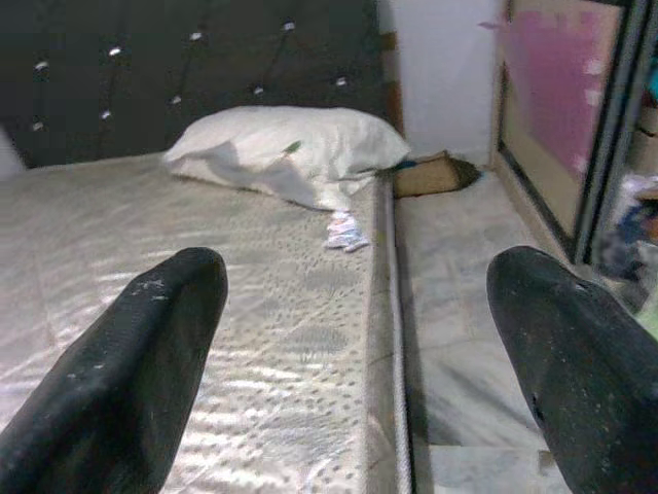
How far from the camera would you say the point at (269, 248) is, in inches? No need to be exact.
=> ~34 inches
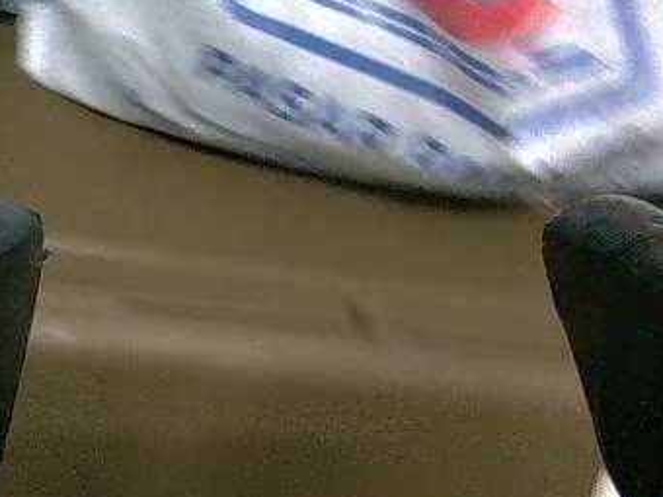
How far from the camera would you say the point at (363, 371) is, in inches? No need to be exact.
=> ~8 inches
